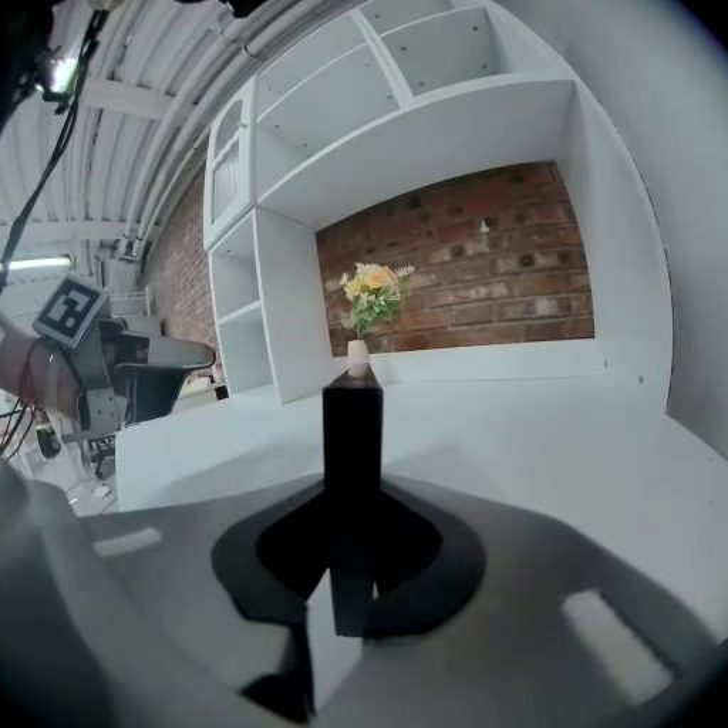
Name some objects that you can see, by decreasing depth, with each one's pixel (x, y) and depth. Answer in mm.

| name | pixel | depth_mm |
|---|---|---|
| white shelf unit | [273, 340] | 478 |
| white vase with flowers | [374, 292] | 412 |

